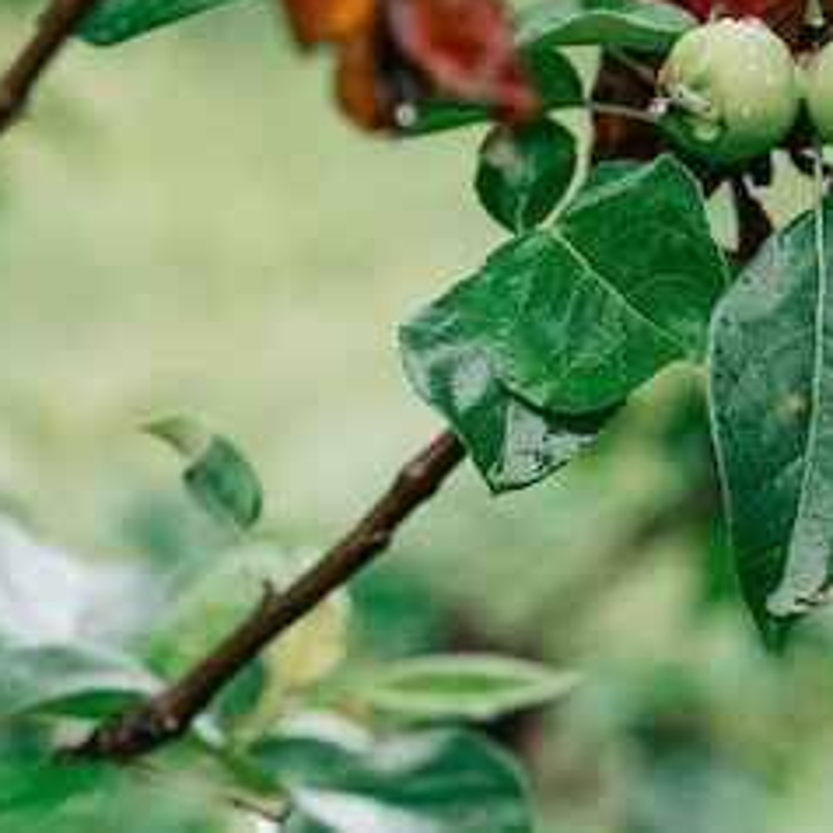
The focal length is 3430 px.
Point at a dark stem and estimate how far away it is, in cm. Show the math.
Location: (271, 617)
Edge pixels: (68, 761), (463, 446)
Span in pixels = √((463 − 68)² + (761 − 446)²) = 505 px
Real span ≈ 8.4 cm
Distance from the camera = focal length × real span ÷ span in pixels = 3430 × 8.4 ÷ 505 = 57.1 cm
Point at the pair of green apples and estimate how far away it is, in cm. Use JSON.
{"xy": [775, 89], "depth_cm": 52.3}
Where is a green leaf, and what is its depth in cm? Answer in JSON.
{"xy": [831, 404], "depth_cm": 51.7}
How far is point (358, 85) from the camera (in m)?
0.466
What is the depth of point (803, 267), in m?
0.529
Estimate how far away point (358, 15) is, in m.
0.465
